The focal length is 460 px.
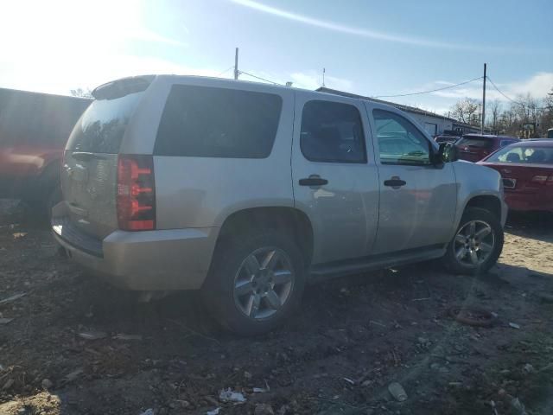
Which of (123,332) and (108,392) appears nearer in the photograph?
(108,392)

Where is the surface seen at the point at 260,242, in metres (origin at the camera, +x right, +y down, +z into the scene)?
(-0.13, 0.27, 3.62)

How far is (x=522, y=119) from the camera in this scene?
7681 centimetres

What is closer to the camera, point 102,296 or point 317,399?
point 317,399

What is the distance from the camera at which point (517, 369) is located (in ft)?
11.1

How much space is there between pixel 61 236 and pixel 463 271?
4.43 m

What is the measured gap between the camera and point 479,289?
5.19 metres

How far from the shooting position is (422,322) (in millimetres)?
4246

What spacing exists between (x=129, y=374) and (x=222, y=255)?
1.03 metres

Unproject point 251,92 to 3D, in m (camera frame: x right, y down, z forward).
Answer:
(-0.21, -0.93, 3.74)

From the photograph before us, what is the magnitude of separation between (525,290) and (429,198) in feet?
5.32

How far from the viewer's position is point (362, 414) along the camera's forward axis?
2.78 m

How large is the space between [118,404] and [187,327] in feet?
3.74

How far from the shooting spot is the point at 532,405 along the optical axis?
293 cm

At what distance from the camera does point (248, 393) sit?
2965 millimetres

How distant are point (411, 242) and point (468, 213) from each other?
1167 mm

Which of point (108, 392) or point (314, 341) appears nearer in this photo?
point (108, 392)

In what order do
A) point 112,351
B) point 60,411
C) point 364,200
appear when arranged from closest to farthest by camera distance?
point 60,411 < point 112,351 < point 364,200

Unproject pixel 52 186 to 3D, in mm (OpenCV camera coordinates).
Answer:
(-3230, -305, 6656)

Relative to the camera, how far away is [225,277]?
3.45m

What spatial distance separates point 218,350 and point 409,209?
237 cm

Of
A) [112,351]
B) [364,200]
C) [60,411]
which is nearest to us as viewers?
[60,411]

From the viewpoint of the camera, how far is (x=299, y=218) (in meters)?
3.92
